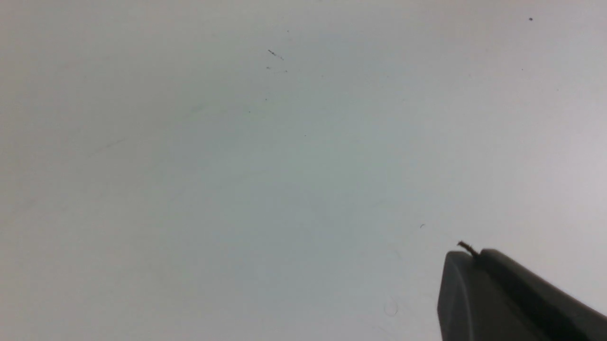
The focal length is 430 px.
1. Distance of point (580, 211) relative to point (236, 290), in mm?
267mm
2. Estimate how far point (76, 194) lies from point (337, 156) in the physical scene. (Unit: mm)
195mm
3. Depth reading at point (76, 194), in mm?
314mm
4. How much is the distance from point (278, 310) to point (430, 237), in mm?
125mm
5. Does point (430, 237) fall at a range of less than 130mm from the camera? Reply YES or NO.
NO
